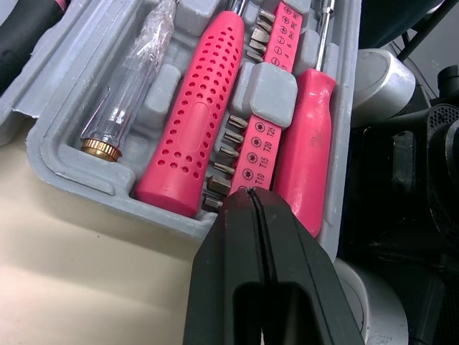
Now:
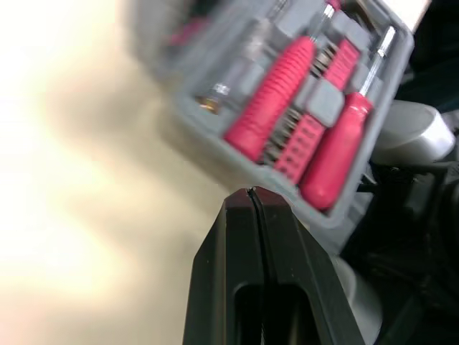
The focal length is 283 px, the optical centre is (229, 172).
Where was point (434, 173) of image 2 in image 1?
[412, 129]
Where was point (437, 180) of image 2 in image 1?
[418, 137]
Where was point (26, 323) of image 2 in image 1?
out of view
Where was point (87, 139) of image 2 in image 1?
out of view
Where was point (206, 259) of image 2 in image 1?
on the gripper
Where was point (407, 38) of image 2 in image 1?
out of view
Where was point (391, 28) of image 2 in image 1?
out of view
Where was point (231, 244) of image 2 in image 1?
on the gripper
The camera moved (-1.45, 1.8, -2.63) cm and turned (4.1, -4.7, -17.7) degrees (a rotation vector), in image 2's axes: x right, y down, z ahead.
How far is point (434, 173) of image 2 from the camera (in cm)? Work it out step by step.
Same point in image 1: (412, 129)
Lens distortion: small
With the camera's turn undone = (412, 129) rotated by (-4.1, 4.7, 17.7) degrees = (448, 212)
Shift in y = 212 − 173 = 39 px
Pixels from centre = 212 − 172 = 40 px
Depth = (focal length × move down − pixels from centre × move ahead) / shift = (283 × 1.8 − 40 × (-2.63)) / 39 = (509.4 − (-105.2)) / 39 = 614.6 / 39 = 15.8 cm
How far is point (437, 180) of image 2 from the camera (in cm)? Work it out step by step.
Same point in image 1: (418, 137)
Lens distortion: small
With the camera's turn undone = (418, 137) rotated by (-4.1, 4.7, 17.7) degrees = (452, 222)
Shift in y = 222 − 180 = 42 px
Pixels from centre = 222 − 172 = 50 px
Depth = (focal length × move down − pixels from centre × move ahead) / shift = (283 × 1.8 − 50 × (-2.63)) / 42 = (509.4 − (-131.5)) / 42 = 640.9 / 42 = 15.3 cm
